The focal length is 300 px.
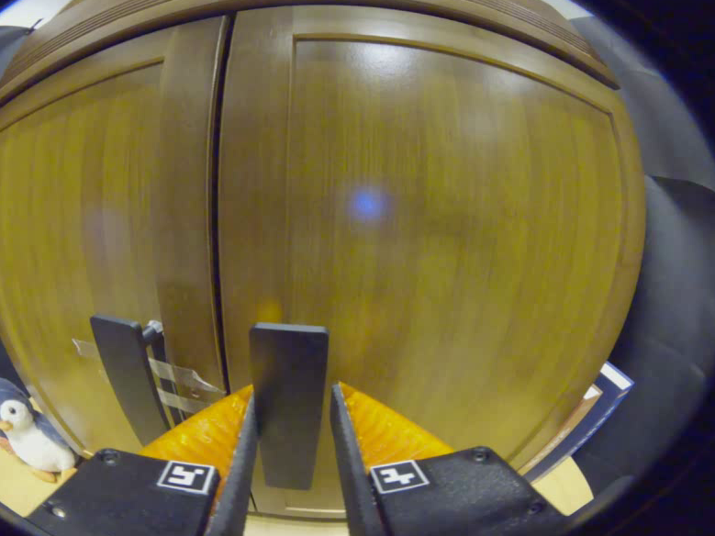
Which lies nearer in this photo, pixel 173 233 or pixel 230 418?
pixel 230 418

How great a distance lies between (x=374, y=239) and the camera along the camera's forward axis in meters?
0.127

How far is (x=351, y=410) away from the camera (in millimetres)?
113

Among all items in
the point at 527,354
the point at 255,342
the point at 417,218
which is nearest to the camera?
the point at 255,342

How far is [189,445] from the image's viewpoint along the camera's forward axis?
0.236 ft

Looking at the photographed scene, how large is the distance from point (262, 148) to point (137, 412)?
0.165 meters

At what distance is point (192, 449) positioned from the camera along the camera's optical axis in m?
0.070

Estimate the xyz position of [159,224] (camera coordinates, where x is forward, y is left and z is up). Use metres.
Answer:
(0.116, 0.093, 0.025)

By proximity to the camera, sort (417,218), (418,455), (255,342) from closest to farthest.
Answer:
(418,455) < (255,342) < (417,218)

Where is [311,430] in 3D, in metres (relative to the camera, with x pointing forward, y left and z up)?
(0.114, 0.017, -0.084)

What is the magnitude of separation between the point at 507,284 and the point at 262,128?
14.3cm

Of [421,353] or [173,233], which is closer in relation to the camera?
[173,233]

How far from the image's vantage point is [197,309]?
0.129 m

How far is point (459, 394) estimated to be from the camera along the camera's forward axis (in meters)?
0.157

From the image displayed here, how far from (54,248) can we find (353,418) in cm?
20.5

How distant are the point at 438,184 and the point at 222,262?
0.346 feet

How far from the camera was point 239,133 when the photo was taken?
109 mm

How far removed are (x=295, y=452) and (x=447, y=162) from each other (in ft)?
0.557

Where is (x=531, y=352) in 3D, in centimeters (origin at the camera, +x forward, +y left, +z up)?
(15.3, -11.1, -5.6)

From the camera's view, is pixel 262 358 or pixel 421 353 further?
pixel 421 353

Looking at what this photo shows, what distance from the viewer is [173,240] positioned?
119mm

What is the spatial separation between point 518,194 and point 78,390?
34.9 centimetres

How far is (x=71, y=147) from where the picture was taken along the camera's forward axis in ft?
0.311
